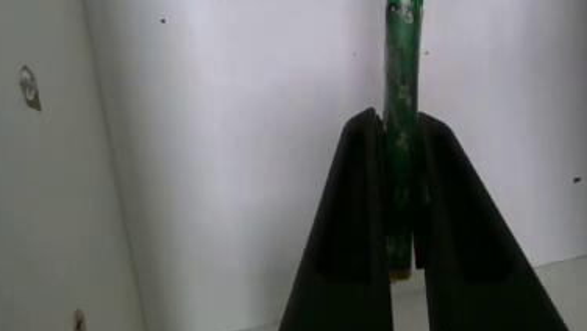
Operator: Tell me the distance from the viewpoint to the point at (181, 224). Roughly is fine. Tell me briefly.
Robot: Maybe 8 inches.
Operator: Please report the distance between the lens and the point at (206, 267). Roughly is fine. Tell me briefly.
Robot: Around 8 inches.
Operator: Find the distance between the point at (199, 252) and the camera. Roughly is fine. Tell me briefly.
Robot: Its depth is about 8 inches.
Operator: At what distance from the camera does the point at (202, 211) appear? Roughly is fine. Tell me briefly.
Robot: Its depth is about 8 inches.
